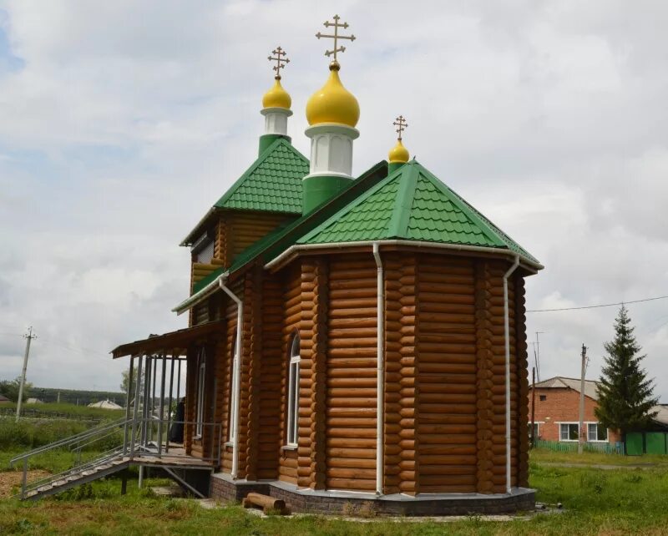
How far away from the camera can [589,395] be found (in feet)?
148

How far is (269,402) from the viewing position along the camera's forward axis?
14.0 meters

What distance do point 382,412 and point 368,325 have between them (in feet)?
4.45

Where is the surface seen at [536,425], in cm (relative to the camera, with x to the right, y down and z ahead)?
(1178, 916, 4628)

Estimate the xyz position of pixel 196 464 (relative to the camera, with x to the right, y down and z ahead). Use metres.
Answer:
(-2.58, 3.69, 14.95)

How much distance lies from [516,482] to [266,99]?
39.5 ft

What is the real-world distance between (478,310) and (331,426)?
289 cm

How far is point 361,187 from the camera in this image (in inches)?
596

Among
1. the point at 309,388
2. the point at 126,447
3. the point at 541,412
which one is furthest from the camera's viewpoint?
the point at 541,412

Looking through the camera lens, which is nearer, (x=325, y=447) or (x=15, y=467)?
(x=325, y=447)

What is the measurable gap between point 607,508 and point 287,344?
19.9 feet

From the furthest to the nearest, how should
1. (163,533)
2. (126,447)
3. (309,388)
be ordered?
(126,447) > (309,388) > (163,533)

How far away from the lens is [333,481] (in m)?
12.1

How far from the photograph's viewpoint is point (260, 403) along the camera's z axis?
14000mm

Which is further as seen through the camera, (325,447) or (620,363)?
(620,363)

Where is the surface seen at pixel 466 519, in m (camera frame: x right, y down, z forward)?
(1.85, 3.53, 11.15)

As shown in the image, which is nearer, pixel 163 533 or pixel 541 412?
pixel 163 533

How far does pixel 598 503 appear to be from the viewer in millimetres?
14203

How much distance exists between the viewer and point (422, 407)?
1196 cm

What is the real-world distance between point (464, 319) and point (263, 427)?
13.6ft

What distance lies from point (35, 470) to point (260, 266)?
1189 centimetres

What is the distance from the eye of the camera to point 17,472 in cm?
2142

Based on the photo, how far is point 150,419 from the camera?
1481 cm
